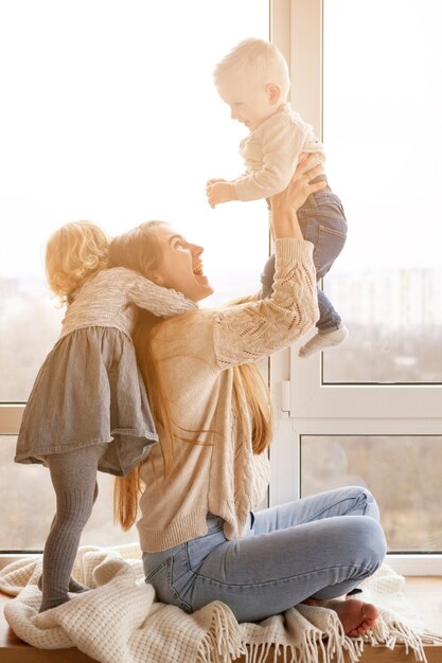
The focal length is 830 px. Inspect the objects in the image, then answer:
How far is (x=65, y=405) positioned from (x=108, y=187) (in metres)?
0.82

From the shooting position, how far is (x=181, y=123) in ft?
7.74

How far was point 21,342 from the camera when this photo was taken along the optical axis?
2.42 m

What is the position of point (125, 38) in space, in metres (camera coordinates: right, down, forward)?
(-0.27, -0.83, 2.37)

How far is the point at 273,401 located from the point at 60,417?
2.55ft

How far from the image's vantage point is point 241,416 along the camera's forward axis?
76.0 inches

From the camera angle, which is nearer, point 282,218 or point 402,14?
point 282,218

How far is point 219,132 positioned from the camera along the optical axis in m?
2.36

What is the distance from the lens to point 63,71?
238cm

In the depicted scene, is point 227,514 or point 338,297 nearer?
point 227,514

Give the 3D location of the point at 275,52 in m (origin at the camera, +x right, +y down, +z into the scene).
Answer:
(0.12, -0.61, 1.82)

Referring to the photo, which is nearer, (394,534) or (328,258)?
(328,258)

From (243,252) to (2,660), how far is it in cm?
123

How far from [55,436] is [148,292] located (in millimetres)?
372

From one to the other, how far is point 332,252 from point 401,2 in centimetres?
86

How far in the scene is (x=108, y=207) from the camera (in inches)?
93.1

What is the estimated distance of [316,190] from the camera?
6.32 feet

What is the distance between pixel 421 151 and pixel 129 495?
1.25 m

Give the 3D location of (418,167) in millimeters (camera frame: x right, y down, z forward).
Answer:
(559, -465, 2361)

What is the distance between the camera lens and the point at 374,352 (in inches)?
94.2

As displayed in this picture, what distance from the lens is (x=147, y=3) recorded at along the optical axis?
7.79 ft
